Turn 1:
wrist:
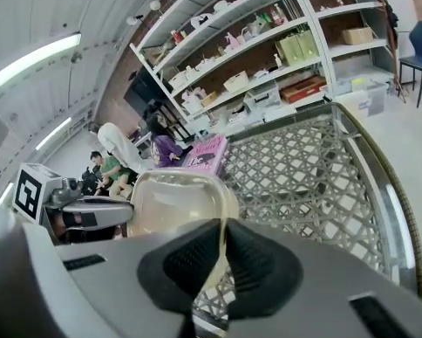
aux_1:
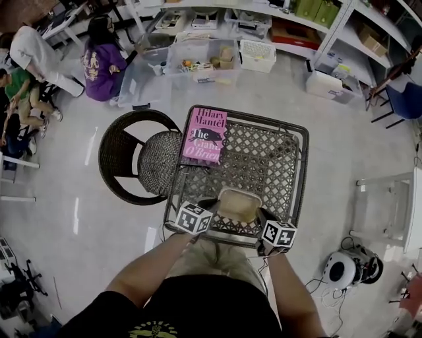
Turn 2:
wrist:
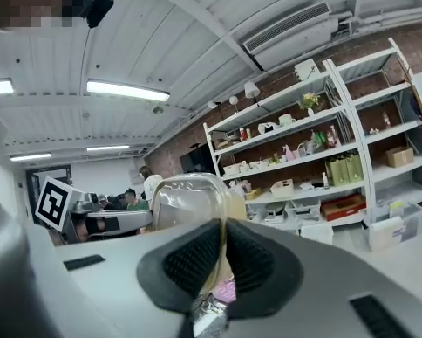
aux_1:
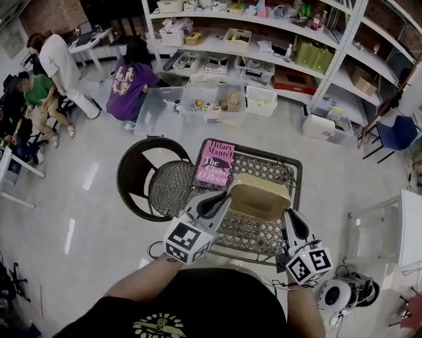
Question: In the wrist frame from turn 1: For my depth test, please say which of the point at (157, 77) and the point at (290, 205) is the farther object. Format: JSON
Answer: {"answer": "point at (157, 77)"}

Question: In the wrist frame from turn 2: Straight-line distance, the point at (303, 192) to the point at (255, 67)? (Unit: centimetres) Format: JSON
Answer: {"answer_cm": 211}

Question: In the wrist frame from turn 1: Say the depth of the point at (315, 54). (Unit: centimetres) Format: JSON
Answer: {"answer_cm": 78}

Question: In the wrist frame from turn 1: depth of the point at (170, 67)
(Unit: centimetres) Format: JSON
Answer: {"answer_cm": 175}

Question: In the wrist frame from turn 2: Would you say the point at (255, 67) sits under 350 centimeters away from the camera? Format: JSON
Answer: {"answer": true}

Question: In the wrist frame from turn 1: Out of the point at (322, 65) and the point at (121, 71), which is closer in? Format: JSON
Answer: {"answer": "point at (322, 65)"}

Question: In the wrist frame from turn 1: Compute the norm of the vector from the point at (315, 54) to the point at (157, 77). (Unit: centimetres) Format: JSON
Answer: {"answer_cm": 197}

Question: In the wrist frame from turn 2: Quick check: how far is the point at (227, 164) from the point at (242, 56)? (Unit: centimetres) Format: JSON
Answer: {"answer_cm": 194}

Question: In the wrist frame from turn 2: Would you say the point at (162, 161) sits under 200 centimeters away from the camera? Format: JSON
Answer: {"answer": false}

